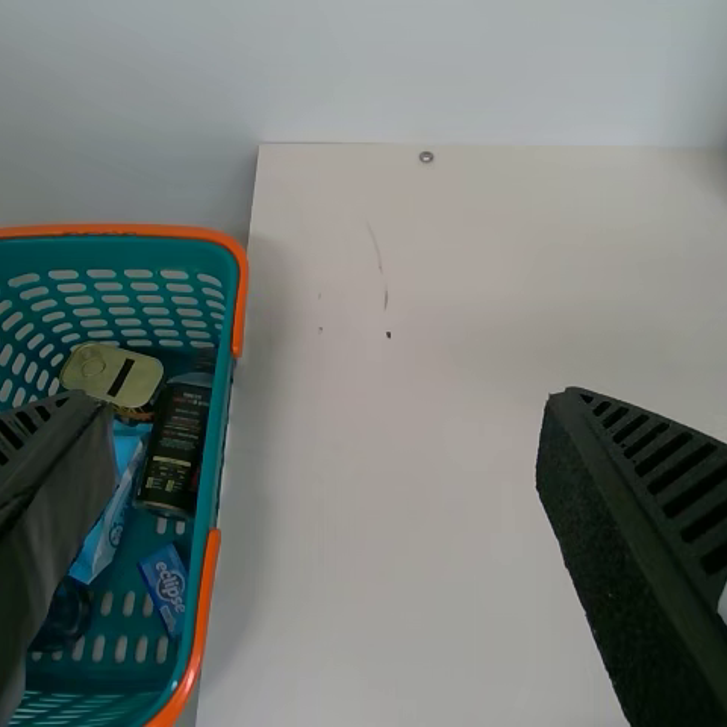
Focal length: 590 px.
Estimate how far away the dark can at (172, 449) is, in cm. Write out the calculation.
Actual size ≈ 11.9 cm
Endpoints: (163, 513), (183, 383)
Size in pixels = √((183 - 163)² + (513 - 383)²) = 132 px
Depth = focal length · actual size / size in pixels = 590 · 11.9 / 132 = 53.2 cm
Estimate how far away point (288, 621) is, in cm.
40.1
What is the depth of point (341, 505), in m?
0.437
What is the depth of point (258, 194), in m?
0.570
